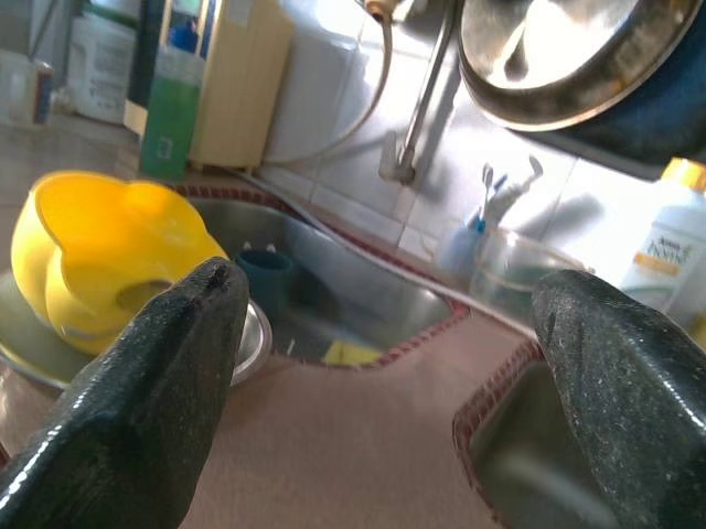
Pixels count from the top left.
**Question:** What's the camera depth reading for the spot at pixel (282, 162)?
**Answer:** 82.4 cm

**Question:** What's the depth of the spot at pixel (653, 300) in this frame?
**Answer:** 46.0 cm

**Question:** Which is further off, the spot at pixel (189, 441) or the spot at pixel (230, 51)?
**Answer:** the spot at pixel (230, 51)

**Question:** Can you tell how far the spot at pixel (346, 358) is from the camera?
**Answer:** 59.9 cm

